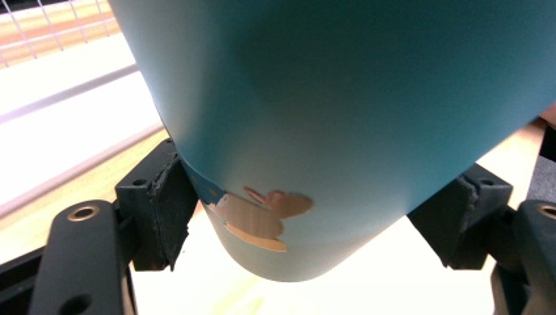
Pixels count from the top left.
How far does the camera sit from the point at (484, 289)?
I'd estimate 0.211 metres.
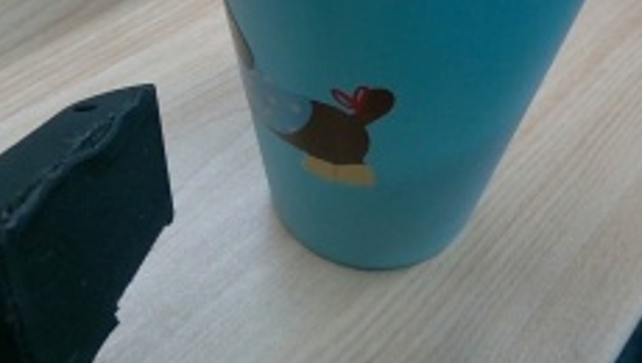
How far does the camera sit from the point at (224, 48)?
I'd estimate 0.222 metres.
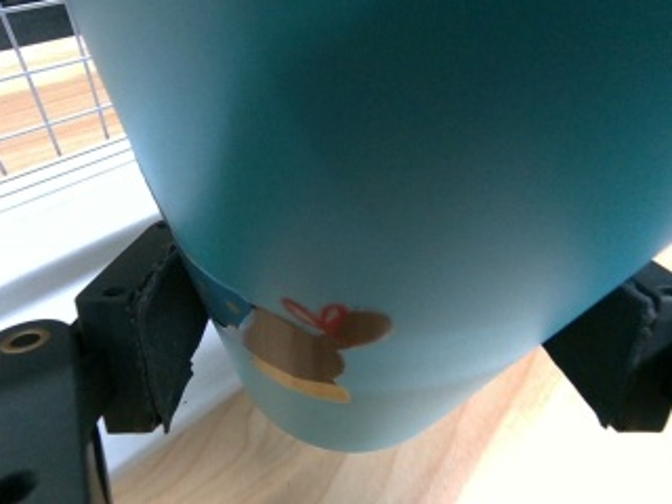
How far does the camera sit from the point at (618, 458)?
I'd estimate 0.182 metres.
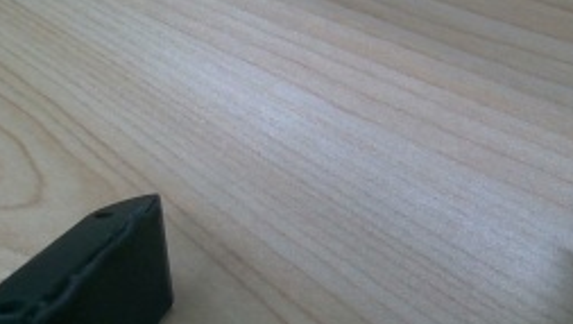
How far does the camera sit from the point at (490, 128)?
I'd estimate 0.118 metres.
